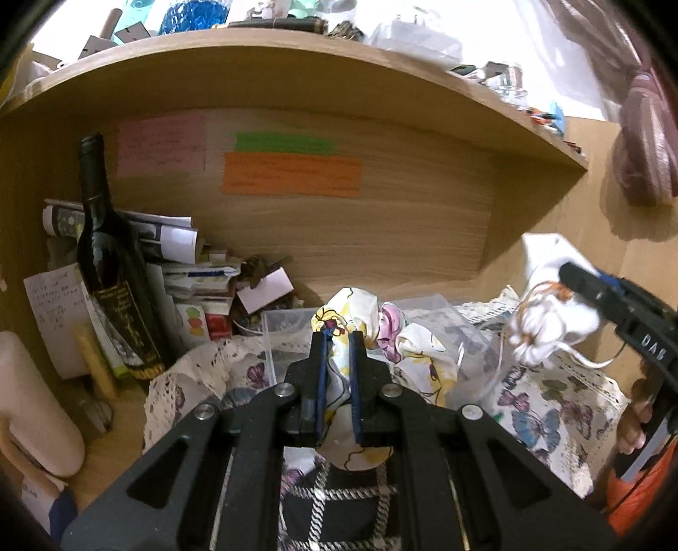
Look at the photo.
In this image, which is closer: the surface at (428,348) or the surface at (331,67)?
surface at (428,348)
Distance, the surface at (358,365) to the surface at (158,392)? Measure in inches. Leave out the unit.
9.9
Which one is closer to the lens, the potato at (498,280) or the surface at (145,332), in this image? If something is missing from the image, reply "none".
none
